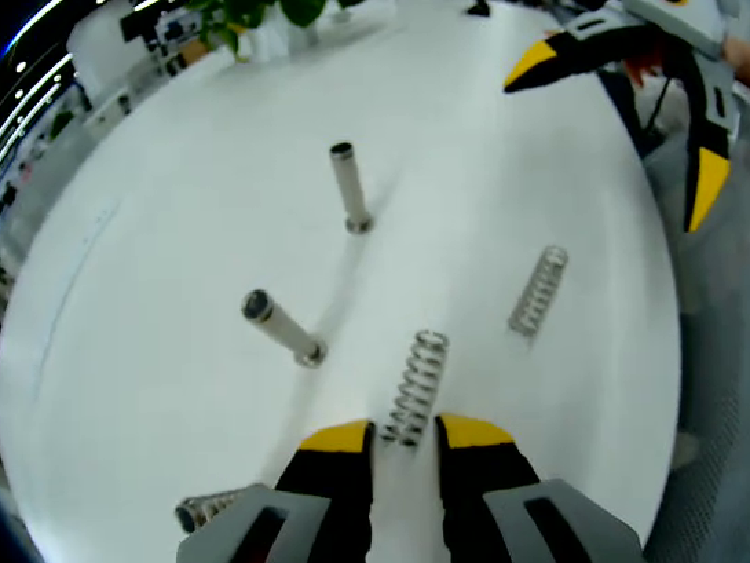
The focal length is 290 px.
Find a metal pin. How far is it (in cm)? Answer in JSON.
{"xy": [359, 222], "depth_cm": 16.7}
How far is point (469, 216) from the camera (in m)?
0.173
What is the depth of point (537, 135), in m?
0.216
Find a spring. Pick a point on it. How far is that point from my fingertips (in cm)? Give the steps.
Where the fingertips would meet: at (406, 422), depth ≈ 11.6 cm
Spring: at (424, 366), depth ≈ 13.2 cm
Forward = object depth − fingertip depth = 13.2 − 11.6 = 1.6 cm
Right of the fingertips ≈ 0.9 cm
Down from the fingertips ≈ -2.1 cm
Distance = √(forward² + right² + down²) = √(1.6² + 0.9² + (-2.1)²) = 2.8 cm
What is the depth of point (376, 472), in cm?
11.0
